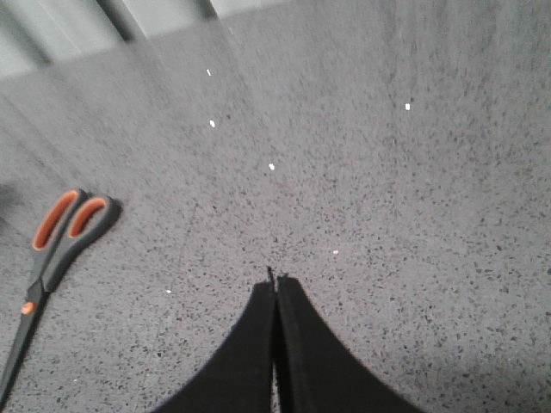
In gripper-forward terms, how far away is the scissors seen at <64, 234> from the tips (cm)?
23.9 centimeters
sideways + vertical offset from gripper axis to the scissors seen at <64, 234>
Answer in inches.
left: 7.2 inches; down: 3.5 inches
